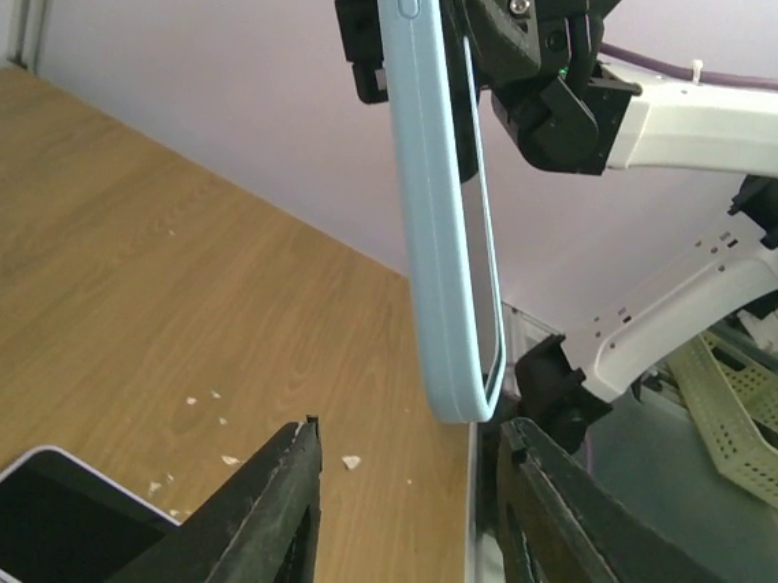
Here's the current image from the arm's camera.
| planar fingertip move to the phone at pixel (48,522) | 21.9 centimeters to the left / 21.3 centimeters down |
| the phone at pixel (48,522) forward offset from the gripper tips along the tool axis | 15.3 centimeters |
